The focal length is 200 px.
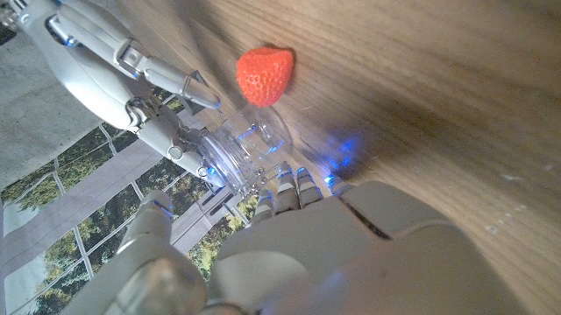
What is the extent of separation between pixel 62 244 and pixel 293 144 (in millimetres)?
819

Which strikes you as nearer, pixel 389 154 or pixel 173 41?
pixel 389 154

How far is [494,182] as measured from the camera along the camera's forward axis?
3.76 inches

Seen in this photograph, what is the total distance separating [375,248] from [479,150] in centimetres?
8.2

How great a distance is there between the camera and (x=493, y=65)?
73mm

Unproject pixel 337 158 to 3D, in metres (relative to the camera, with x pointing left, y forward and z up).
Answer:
(-0.058, 0.189, 0.003)

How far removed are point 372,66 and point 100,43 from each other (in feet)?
0.76

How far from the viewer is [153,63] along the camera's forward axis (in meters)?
0.20

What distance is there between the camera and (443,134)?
0.10 m

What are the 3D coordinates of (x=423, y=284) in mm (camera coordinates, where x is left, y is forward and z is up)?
(-35, 47, -27)

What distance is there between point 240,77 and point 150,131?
0.446ft

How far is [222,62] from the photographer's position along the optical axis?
0.878 feet

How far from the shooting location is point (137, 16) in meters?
0.53

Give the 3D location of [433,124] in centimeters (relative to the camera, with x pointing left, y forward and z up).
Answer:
(-8.1, 10.1, 1.8)

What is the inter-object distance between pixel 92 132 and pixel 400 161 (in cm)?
113.3

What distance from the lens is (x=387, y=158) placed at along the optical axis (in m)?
0.14

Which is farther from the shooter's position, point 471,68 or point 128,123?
point 128,123

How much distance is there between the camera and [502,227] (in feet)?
0.35

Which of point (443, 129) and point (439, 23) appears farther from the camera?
point (443, 129)

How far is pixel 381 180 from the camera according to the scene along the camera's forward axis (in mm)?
158

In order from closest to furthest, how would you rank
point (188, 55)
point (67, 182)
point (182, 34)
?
point (182, 34)
point (188, 55)
point (67, 182)

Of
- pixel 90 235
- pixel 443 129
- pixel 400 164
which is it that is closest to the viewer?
pixel 443 129

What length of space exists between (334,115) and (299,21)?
65 millimetres
